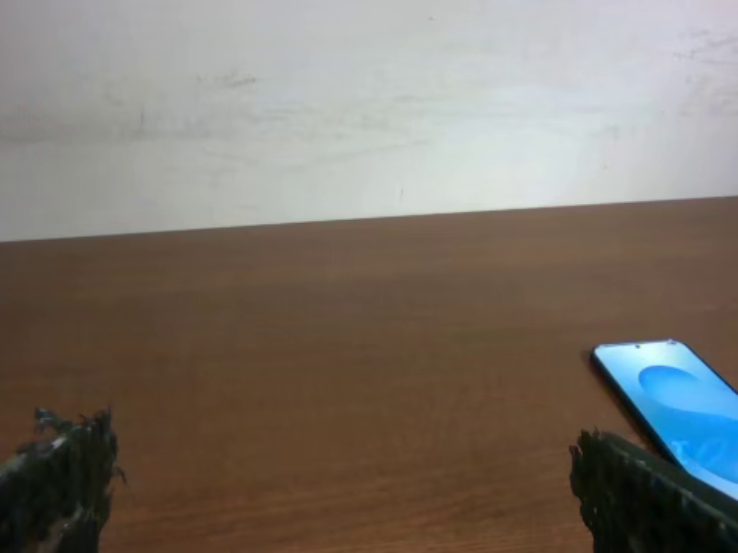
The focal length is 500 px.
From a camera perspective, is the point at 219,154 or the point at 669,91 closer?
the point at 219,154

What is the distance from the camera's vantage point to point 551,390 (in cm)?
36.1

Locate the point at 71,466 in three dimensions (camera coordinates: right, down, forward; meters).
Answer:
(-0.054, 0.034, 0.087)

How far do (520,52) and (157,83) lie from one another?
399 millimetres

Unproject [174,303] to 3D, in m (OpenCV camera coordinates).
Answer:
(-0.182, 0.025, 0.462)

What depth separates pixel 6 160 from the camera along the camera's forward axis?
21.05 inches

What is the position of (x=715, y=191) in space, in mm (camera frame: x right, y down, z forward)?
(470, -116, 685)

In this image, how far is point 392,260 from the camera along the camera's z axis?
535mm

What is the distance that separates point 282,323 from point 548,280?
0.26 metres

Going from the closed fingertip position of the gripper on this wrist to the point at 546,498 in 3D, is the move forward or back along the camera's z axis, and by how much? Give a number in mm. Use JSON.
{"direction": "forward", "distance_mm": 189}

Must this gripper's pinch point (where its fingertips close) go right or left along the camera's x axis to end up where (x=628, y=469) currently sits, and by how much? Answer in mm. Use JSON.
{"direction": "right", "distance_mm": 47}

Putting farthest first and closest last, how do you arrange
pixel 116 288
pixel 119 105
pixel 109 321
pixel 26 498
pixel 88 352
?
pixel 119 105 > pixel 116 288 > pixel 109 321 > pixel 88 352 > pixel 26 498

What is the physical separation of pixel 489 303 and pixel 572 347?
0.278 feet

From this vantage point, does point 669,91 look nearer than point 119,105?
No

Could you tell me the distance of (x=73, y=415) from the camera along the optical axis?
0.34 metres

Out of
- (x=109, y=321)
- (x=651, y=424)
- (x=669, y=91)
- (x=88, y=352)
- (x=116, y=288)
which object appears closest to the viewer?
(x=651, y=424)

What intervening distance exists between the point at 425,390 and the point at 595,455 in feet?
0.89

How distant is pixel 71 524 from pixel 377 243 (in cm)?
49.6

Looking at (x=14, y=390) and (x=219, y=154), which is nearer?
(x=14, y=390)

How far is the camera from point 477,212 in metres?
0.65

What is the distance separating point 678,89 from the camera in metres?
0.61

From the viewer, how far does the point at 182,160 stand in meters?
0.56

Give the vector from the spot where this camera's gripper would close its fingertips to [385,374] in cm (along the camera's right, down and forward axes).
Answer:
(1.6, 4.0, 28.3)

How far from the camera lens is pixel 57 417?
33.4cm

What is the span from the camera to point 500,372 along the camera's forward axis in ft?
1.24

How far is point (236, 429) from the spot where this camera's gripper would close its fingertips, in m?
0.26

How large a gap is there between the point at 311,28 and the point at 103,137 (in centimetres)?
25.6
